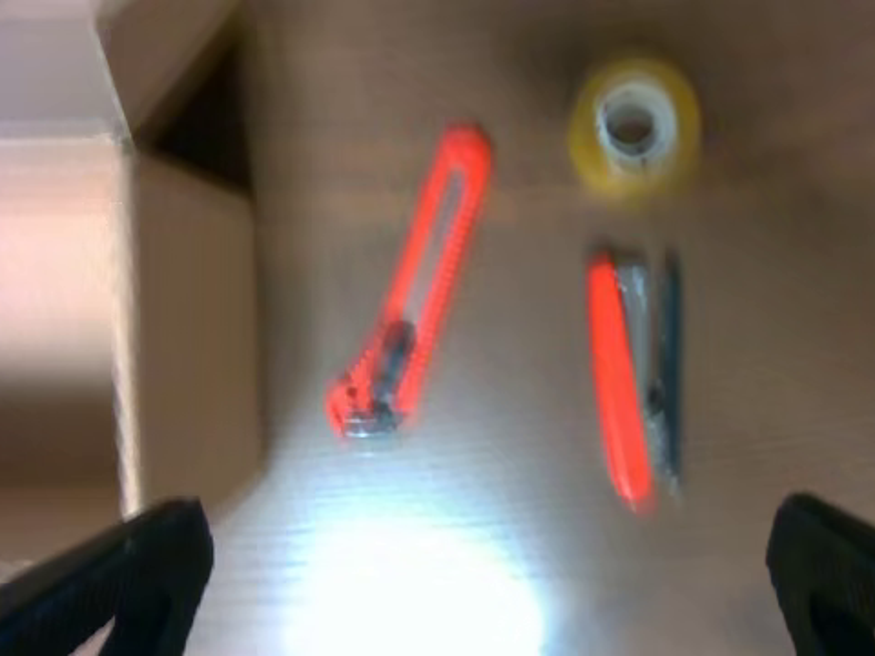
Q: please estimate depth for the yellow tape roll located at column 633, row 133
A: 26.8 centimetres
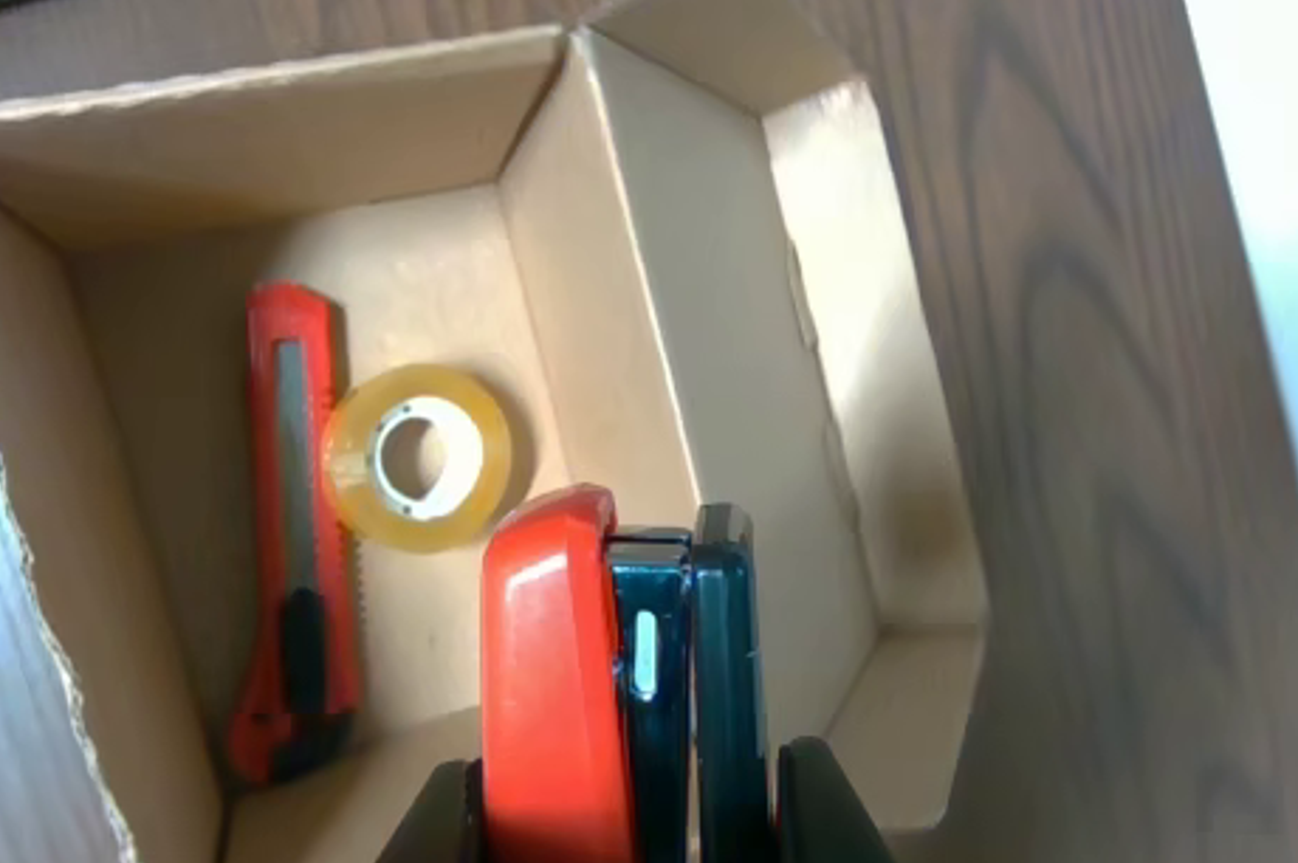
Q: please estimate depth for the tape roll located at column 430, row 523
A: 28.5 centimetres
